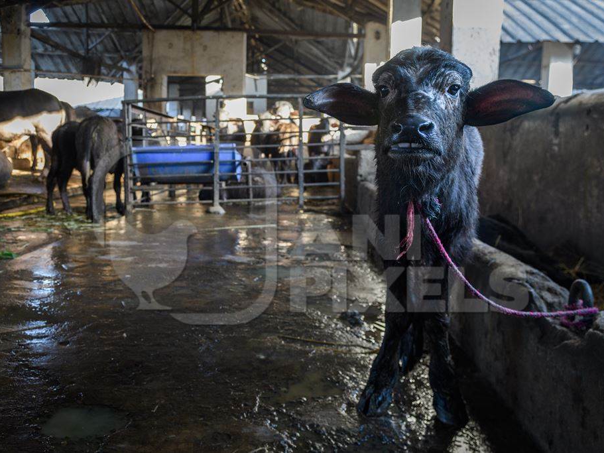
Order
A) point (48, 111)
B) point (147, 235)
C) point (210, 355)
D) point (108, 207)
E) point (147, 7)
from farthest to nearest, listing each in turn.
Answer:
point (147, 7)
point (48, 111)
point (108, 207)
point (147, 235)
point (210, 355)

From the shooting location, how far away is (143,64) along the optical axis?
1729 centimetres

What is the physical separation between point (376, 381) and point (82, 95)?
85.1 feet

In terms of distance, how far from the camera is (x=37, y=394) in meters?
2.67

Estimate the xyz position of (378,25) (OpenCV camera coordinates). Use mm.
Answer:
(1994, -5208, 14122)

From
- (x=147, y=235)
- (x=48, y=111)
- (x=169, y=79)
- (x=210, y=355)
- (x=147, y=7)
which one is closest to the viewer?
(x=210, y=355)

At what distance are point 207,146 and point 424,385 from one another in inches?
284

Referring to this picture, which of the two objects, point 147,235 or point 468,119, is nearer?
point 468,119

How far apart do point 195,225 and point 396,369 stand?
5743 mm

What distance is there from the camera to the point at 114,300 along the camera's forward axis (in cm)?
424

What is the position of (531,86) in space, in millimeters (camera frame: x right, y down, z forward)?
(1073, -654, 2543)

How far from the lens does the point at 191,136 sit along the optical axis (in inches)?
362

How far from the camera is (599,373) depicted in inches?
73.2

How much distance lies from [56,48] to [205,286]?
53.9 ft

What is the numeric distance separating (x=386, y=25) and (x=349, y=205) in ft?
20.9

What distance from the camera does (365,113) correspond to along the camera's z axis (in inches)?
114

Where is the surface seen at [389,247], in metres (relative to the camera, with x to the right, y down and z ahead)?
(0.44, 0.11, 2.71)

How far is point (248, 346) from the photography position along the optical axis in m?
3.38

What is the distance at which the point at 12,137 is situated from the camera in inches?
510

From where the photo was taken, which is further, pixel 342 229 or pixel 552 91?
pixel 552 91

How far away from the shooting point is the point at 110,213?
30.3 feet

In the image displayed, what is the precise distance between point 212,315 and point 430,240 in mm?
1920

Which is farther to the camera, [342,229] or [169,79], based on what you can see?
[169,79]
